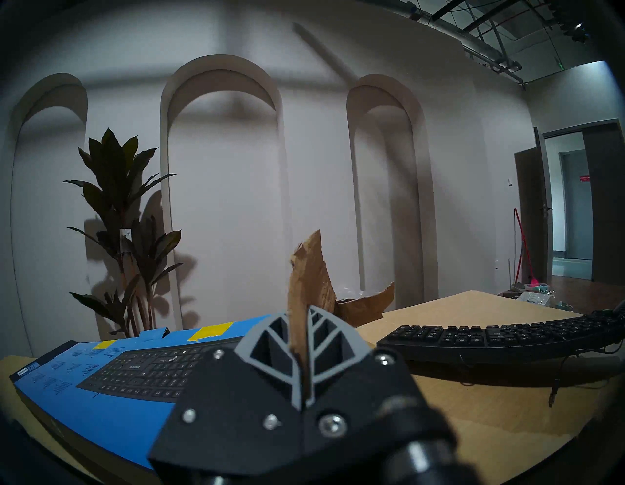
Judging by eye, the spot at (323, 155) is 1.68 m from the camera.
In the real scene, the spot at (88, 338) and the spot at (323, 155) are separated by 2.06 m, point to point.
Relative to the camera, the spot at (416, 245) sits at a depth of 2.19 m.
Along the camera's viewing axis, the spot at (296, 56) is 1.60 m out.
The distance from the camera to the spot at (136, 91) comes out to 1.27 m.
